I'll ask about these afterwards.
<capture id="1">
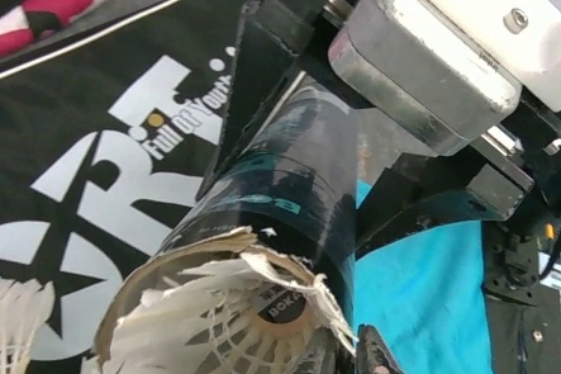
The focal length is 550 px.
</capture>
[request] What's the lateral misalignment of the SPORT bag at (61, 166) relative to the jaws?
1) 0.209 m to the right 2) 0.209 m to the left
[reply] 2
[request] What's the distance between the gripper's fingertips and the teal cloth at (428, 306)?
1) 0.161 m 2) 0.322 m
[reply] 2
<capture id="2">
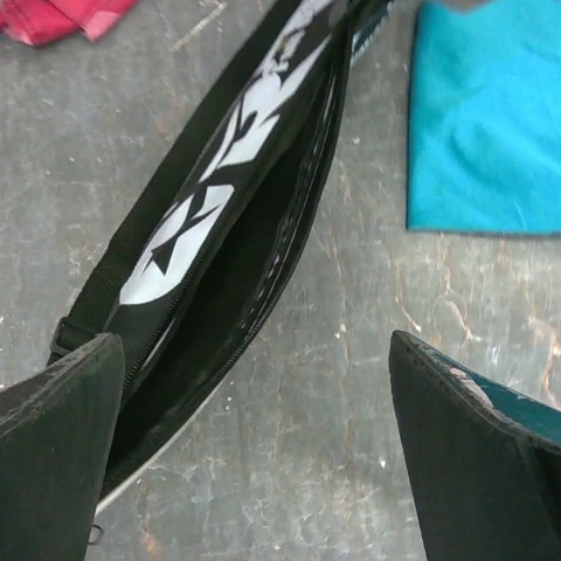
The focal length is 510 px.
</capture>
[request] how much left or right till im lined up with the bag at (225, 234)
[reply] 0.015 m to the left.
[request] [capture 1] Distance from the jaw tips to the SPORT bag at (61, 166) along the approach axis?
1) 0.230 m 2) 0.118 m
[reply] 1
